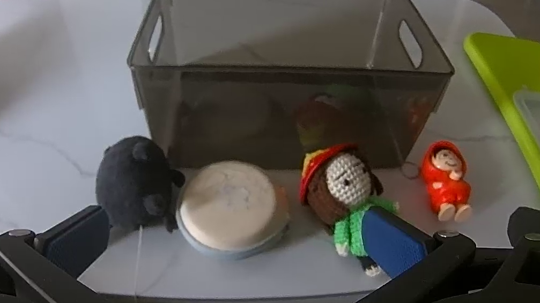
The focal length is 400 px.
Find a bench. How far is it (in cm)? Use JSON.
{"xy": [16, 127], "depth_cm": 49.8}
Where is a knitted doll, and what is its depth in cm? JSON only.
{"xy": [345, 192], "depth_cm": 34.9}
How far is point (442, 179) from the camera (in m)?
0.38
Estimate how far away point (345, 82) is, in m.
0.35
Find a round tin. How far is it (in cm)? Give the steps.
Pixel: (228, 211)
Endpoints: (185, 238), (273, 184)
Size in the image = sqrt((273 - 185)^2 + (238 - 184)^2) = 103 px
Physical size ≈ 9.8 cm
Depth = focal length * physical size / size in the image = 400 * 9.8 / 103 = 38.1 cm
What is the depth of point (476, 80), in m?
0.57
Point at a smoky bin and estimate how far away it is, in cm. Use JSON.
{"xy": [285, 74], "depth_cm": 34.7}
